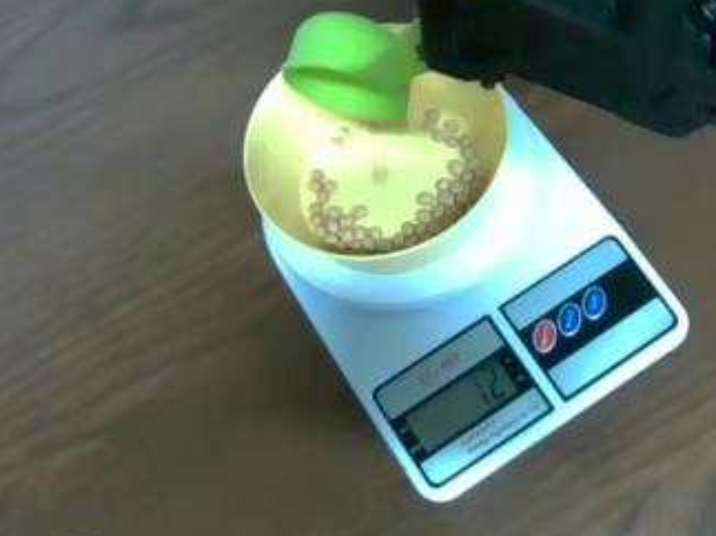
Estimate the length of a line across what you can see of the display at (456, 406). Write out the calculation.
Real size ≈ 5.2 cm
Edge pixels: (414, 436), (506, 373)
Size in the image = sqrt((506 - 414)^2 + (436 - 373)^2) = 112 px
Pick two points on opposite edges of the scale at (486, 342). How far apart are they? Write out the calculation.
Real size ≈ 15.1 cm
Edge pixels: (342, 371), (600, 204)
Size in the image = sqrt((600 - 342)^2 + (371 - 204)^2) = 307 px
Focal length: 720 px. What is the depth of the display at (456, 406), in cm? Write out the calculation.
Distance = focal length * real size / size in the image = 720 * 5.2 / 112 = 33.4 cm
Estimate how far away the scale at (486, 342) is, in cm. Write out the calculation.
Distance = focal length * real size / size in the image = 720 * 15.1 / 307 = 35.4 cm
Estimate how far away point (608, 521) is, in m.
0.331
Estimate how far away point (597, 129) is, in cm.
39.8
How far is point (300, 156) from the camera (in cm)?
35.4
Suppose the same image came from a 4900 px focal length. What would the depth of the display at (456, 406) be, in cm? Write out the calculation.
Distance = focal length * real size / size in the image = 4900 * 5.2 / 112 = 227.5 cm
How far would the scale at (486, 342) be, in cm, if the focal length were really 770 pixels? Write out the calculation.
Distance = focal length * real size / size in the image = 770 * 15.1 / 307 = 37.9 cm
